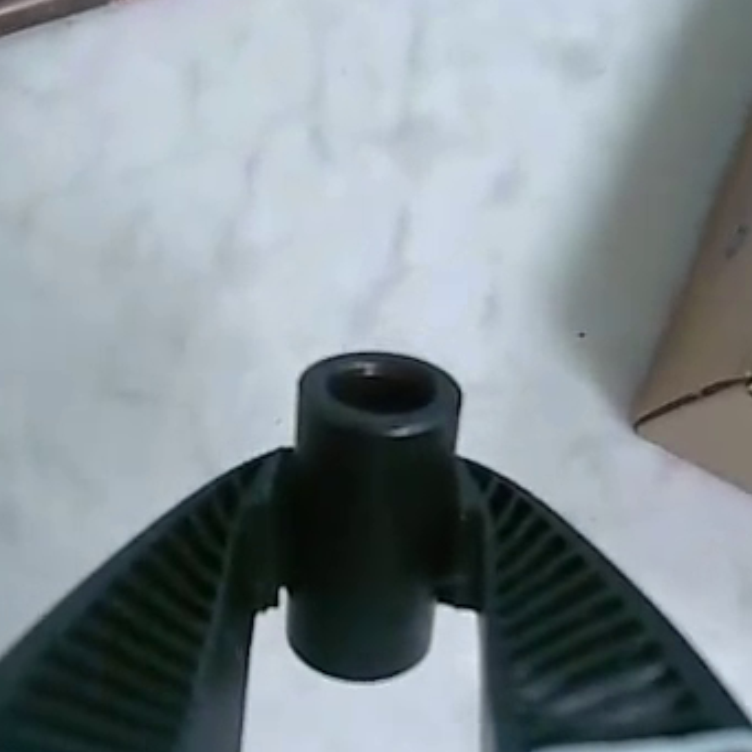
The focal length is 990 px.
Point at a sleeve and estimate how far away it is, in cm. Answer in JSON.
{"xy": [378, 567], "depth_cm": 12.1}
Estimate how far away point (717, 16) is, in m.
0.249
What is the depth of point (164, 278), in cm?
20.6
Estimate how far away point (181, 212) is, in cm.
21.1
